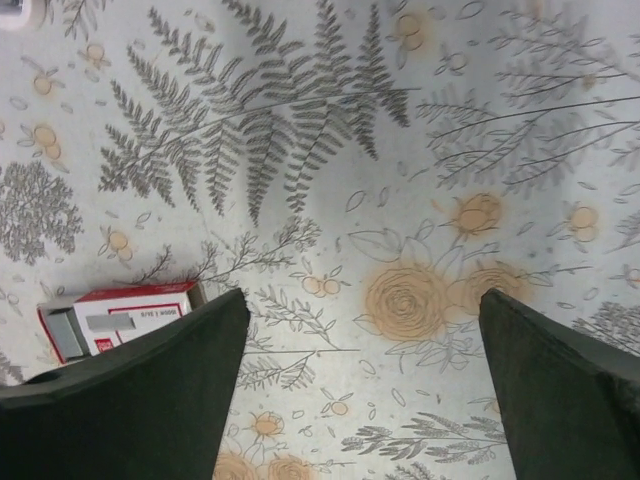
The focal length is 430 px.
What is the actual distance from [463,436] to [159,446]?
19.3 centimetres

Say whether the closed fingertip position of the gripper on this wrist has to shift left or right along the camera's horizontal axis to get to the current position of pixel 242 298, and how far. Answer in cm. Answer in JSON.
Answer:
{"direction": "left", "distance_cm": 4.0}

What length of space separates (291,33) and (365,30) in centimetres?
3.1

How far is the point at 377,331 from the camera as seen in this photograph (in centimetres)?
22.0

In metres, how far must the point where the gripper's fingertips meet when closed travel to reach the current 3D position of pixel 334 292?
0.070

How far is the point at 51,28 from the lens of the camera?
0.207 metres

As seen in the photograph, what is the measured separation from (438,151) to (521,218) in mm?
48

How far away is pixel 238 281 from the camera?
0.229m

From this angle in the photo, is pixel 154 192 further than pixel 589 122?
Yes

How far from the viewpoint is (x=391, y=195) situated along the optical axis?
19.4cm

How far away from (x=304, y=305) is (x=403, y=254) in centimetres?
5.9

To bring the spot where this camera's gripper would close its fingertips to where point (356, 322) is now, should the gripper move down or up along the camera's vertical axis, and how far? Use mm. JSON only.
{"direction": "down", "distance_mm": 22}

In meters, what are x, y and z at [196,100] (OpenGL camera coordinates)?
(-0.055, 0.063, -0.201)

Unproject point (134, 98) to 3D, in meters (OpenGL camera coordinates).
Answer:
(-0.085, 0.065, -0.208)

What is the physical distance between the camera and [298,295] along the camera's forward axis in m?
0.224

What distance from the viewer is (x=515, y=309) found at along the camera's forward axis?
0.368 ft

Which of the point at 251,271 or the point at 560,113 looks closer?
the point at 560,113

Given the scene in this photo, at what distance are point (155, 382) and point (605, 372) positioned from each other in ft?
0.273

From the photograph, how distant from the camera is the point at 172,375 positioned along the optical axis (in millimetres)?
94

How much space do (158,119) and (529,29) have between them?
16.5cm

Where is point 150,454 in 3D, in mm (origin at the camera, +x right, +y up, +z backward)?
(-32, -41, -84)

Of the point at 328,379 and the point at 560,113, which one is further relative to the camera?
the point at 328,379

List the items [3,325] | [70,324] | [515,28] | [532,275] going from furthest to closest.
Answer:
[3,325]
[70,324]
[532,275]
[515,28]

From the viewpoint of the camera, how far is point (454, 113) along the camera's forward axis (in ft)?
0.577

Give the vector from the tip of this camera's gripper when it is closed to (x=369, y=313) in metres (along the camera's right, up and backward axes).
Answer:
(0.010, -0.017, -0.069)

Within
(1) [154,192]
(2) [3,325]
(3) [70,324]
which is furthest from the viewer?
(2) [3,325]

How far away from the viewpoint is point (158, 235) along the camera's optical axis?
0.758 ft
